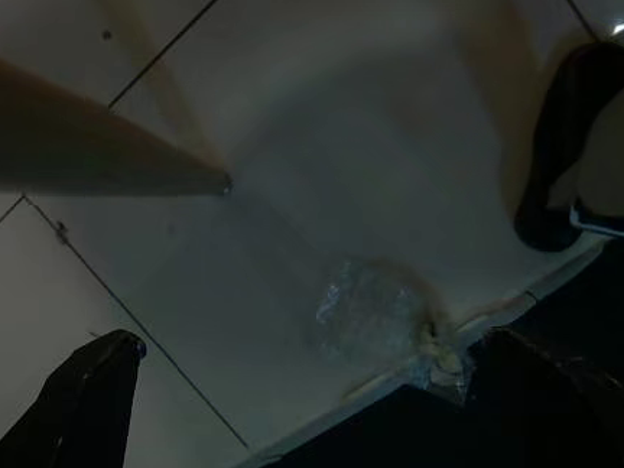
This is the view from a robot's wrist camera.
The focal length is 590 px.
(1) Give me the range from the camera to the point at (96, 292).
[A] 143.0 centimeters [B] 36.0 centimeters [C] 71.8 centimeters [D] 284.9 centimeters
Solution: C
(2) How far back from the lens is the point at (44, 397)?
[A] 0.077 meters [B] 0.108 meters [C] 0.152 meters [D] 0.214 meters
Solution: A
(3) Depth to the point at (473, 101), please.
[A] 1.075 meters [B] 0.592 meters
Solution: B
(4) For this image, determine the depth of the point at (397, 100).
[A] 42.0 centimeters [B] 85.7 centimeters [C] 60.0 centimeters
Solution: C
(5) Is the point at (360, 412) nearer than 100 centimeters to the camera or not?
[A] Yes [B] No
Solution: A
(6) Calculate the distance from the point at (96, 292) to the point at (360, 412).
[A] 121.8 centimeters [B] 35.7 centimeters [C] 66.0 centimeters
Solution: B
